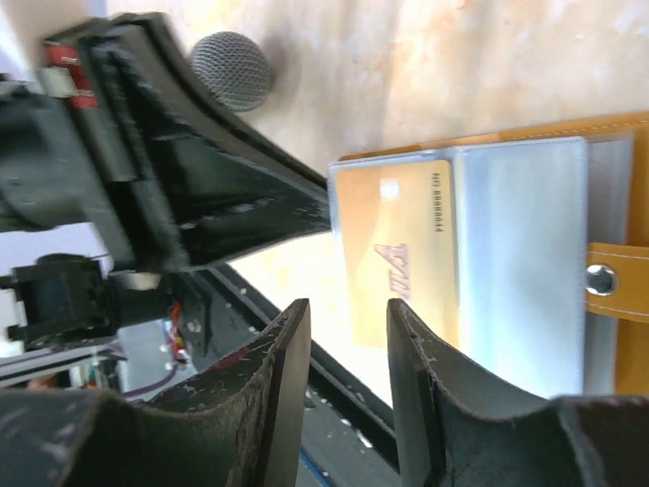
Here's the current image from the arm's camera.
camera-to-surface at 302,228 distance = 22 cm
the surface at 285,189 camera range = 20 cm
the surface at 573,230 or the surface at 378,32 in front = the surface at 573,230
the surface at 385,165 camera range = 19 cm
